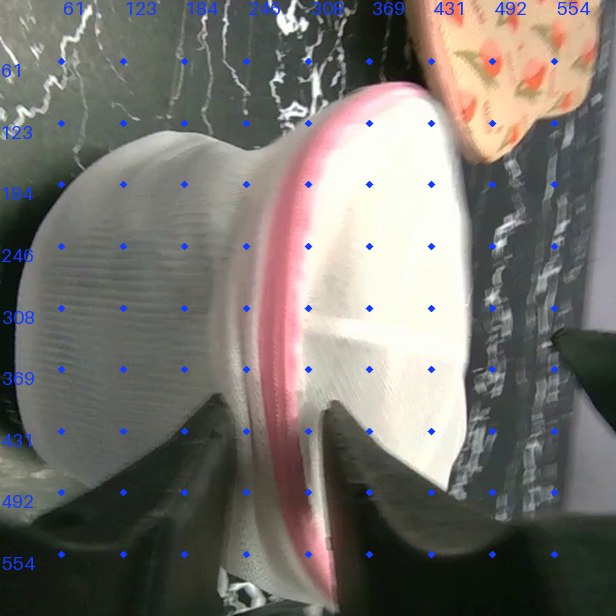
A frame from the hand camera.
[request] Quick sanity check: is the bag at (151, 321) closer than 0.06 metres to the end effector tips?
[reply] yes
